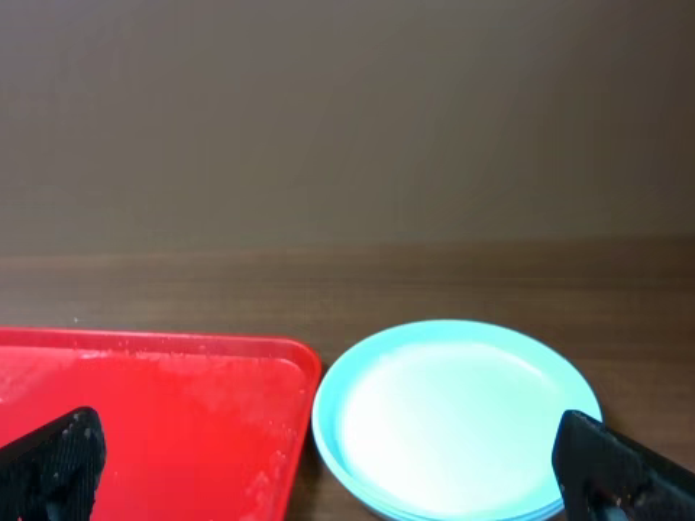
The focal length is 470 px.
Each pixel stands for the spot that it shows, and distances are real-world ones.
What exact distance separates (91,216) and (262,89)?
0.302 m

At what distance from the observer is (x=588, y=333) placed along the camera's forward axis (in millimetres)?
432

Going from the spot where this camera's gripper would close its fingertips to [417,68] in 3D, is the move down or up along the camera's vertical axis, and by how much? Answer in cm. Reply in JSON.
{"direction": "up", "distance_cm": 24.9}

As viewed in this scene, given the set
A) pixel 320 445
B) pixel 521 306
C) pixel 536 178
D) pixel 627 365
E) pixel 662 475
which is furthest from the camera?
pixel 536 178

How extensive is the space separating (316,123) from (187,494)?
0.415 meters

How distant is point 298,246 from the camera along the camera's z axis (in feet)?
2.073

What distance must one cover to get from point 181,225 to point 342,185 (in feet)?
0.741

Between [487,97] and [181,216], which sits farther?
[181,216]

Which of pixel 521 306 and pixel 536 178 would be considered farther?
pixel 536 178

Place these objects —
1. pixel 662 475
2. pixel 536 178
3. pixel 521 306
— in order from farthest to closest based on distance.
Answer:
1. pixel 536 178
2. pixel 521 306
3. pixel 662 475

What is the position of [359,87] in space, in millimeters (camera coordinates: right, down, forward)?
(14, -199, 539)

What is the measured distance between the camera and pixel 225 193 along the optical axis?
23.83 inches

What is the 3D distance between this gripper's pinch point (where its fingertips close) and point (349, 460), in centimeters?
22.8

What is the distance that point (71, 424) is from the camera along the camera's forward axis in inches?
3.22

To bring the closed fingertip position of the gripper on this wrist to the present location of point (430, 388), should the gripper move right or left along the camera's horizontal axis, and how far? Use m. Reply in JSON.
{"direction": "right", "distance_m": 0.067}

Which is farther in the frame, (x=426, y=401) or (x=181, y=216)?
(x=181, y=216)

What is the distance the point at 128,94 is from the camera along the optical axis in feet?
1.823

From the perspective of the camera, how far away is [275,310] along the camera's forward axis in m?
0.494

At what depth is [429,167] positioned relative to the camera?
575 millimetres

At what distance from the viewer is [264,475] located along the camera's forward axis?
30.4 centimetres

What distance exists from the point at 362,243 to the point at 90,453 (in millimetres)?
545

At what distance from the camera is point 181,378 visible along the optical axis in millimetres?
397

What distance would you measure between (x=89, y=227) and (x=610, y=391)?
642 mm

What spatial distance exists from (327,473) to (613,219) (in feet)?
1.592

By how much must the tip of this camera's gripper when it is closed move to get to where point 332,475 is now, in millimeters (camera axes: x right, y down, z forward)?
(-6, 105, 210)

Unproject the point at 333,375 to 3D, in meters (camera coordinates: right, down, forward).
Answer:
(-0.011, 0.088, 0.358)

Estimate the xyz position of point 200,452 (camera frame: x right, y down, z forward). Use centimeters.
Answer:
(-10.3, 13.4, 32.4)
